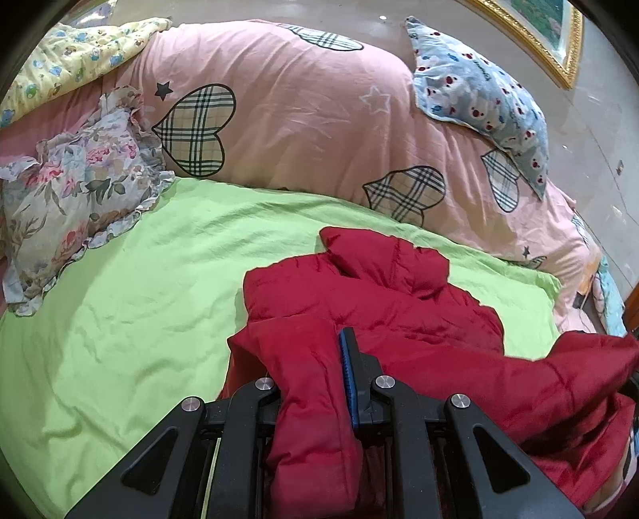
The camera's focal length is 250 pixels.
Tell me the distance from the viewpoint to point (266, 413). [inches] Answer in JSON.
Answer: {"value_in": 2.9}
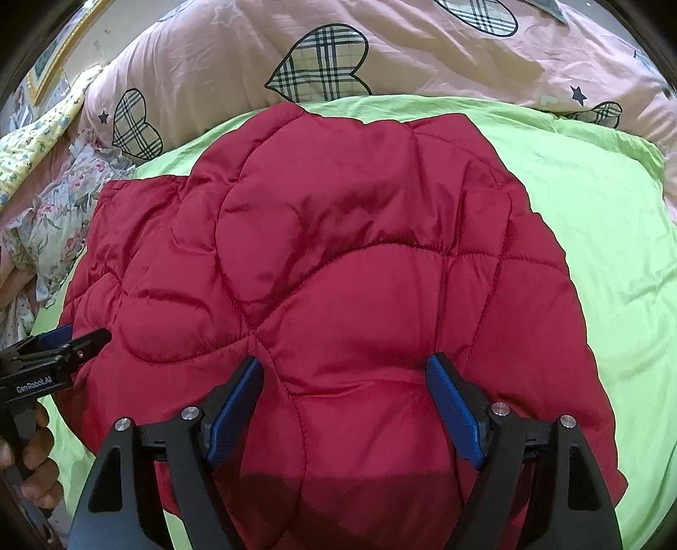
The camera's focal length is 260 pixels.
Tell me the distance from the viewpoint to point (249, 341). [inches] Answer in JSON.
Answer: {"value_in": 4.6}
